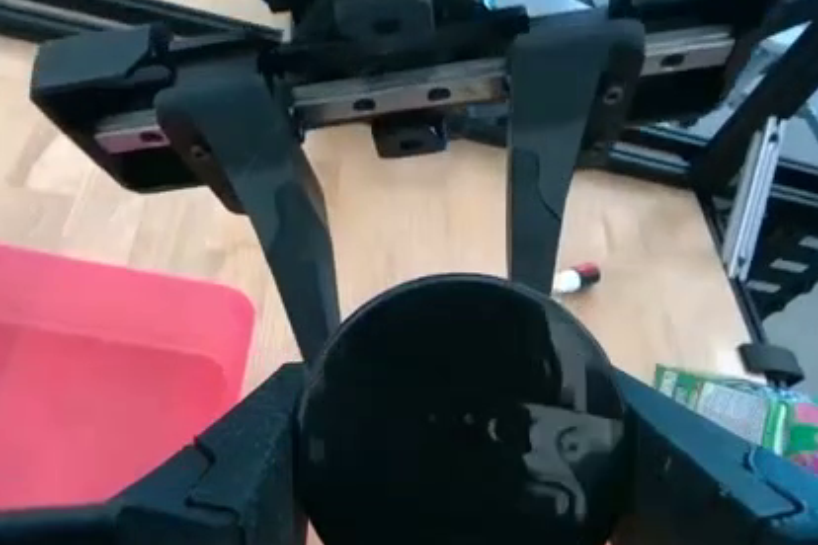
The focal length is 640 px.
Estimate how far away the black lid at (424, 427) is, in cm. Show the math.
Real span ≈ 4.2 cm
Edge pixels: (318, 374), (613, 522)
Span in the image = √((613 − 318)² + (522 − 374)²) = 330 px
Depth = focal length × real span / span in the image = 640 × 4.2 / 330 = 8.1 cm
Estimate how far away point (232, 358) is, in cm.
39.2
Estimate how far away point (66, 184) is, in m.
0.45
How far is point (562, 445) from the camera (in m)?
0.08
